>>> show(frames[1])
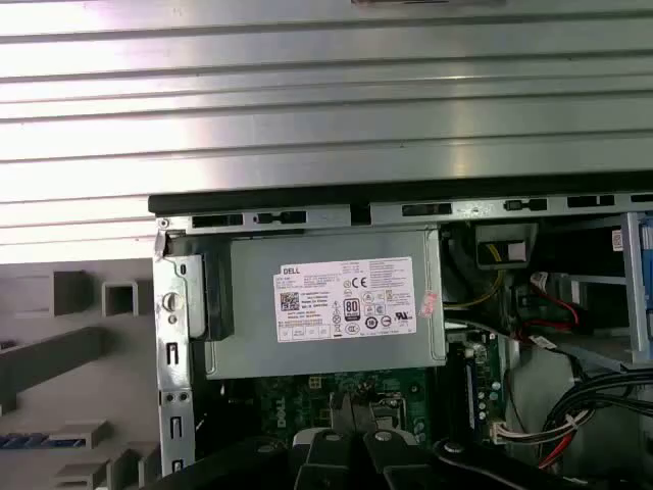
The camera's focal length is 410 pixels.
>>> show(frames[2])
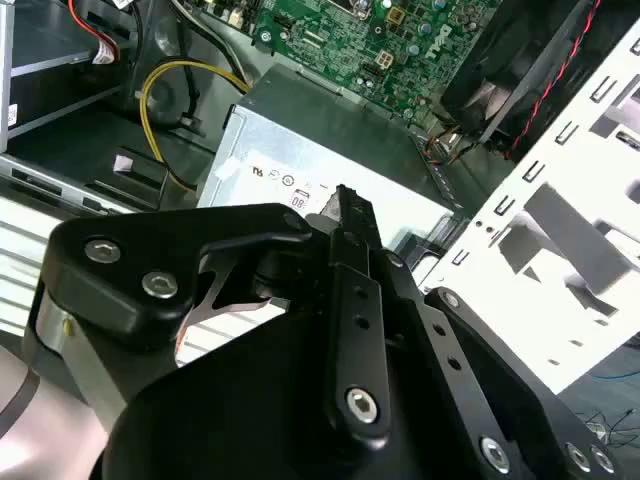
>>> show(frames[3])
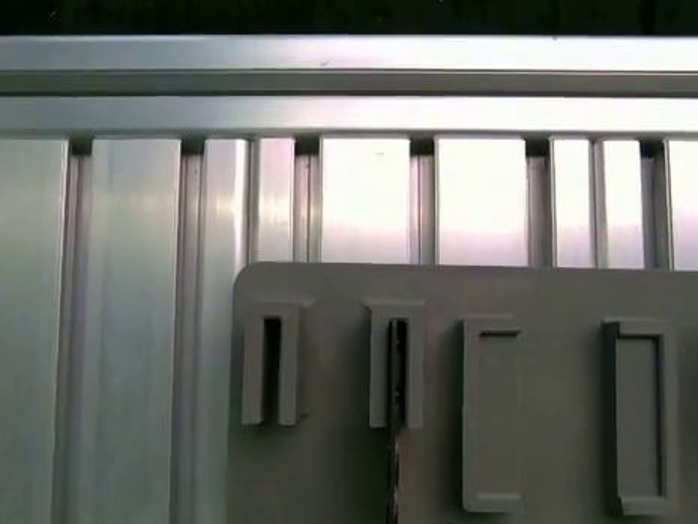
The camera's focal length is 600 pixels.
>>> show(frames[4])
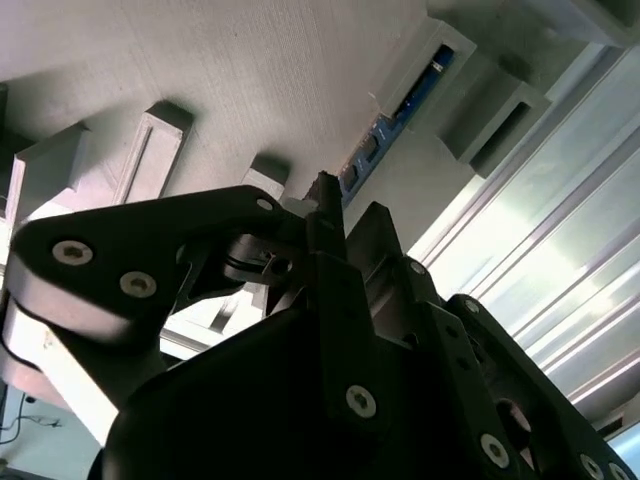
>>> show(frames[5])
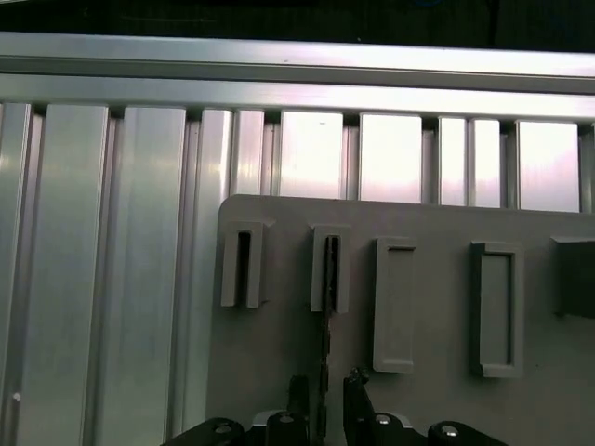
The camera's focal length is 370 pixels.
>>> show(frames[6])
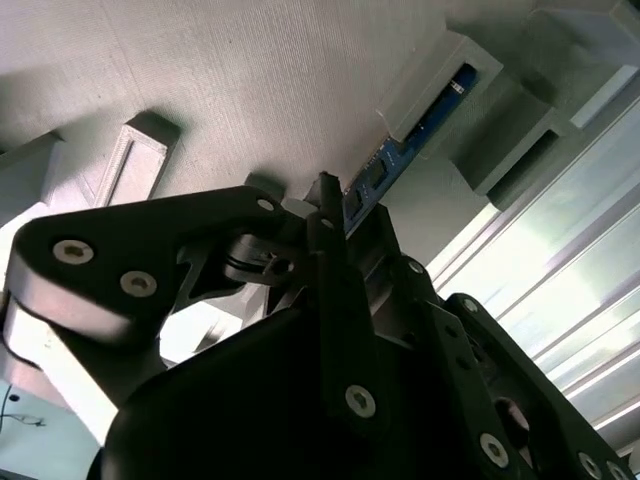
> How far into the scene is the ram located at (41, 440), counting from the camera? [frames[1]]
approximately 34.8 centimetres
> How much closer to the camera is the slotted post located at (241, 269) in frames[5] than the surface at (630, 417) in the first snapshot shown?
21.3 centimetres
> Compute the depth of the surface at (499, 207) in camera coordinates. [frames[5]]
approximately 18.0 centimetres
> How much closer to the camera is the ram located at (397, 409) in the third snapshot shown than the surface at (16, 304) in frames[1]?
19.9 centimetres
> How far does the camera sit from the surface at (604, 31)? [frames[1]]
approximately 39.0 centimetres
